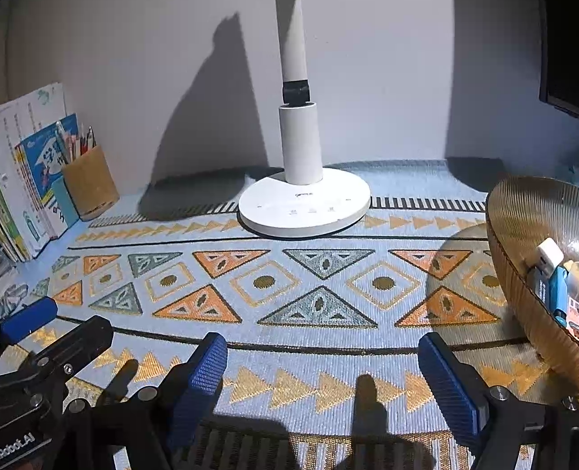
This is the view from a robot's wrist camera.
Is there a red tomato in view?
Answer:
no
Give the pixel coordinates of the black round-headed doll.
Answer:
not in view
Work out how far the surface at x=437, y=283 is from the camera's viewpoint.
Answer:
about 20.0 cm
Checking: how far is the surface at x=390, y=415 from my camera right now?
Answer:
about 12.2 cm
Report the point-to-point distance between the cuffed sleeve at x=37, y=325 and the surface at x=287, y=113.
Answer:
not in this picture
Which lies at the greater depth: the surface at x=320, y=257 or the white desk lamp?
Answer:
the white desk lamp
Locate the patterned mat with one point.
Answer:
x=318, y=302
